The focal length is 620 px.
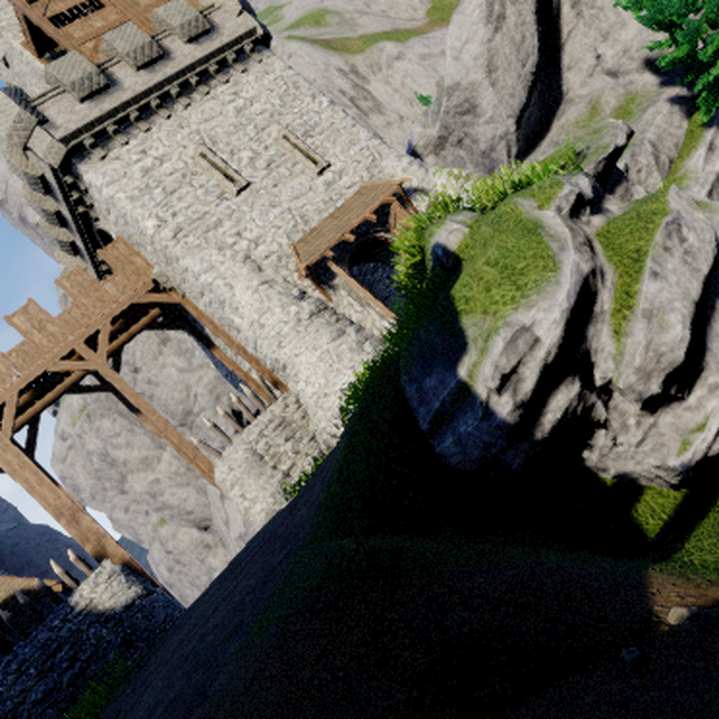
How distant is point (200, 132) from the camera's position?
24.3 meters

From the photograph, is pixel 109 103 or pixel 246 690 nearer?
pixel 246 690

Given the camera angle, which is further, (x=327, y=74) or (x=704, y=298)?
(x=327, y=74)

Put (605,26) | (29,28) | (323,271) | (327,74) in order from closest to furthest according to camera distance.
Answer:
1. (323,271)
2. (29,28)
3. (605,26)
4. (327,74)

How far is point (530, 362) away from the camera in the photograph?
7.56 m

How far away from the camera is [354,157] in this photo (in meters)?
25.2

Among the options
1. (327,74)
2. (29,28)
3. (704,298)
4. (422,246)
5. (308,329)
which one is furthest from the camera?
(327,74)

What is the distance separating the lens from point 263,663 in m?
6.63

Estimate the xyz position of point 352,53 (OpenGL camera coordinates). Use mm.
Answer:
(-583, 28624, -54771)

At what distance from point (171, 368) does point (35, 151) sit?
31238 millimetres

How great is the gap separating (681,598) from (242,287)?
18.6 meters

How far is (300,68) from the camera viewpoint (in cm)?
5469

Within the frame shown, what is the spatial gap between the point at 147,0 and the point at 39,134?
8.97 m

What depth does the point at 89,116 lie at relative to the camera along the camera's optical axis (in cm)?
2320

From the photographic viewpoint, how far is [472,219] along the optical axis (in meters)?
11.2

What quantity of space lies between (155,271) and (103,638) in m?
12.8

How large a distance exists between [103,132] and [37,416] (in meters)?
11.2

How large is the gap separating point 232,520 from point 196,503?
5.84 metres

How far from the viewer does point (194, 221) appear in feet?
75.4

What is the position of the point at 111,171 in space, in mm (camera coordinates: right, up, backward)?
(-9087, 7091, -23131)

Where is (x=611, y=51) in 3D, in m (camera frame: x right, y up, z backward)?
(13.39, 16.40, -30.00)

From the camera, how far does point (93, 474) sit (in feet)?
270

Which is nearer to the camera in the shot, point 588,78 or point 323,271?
point 323,271
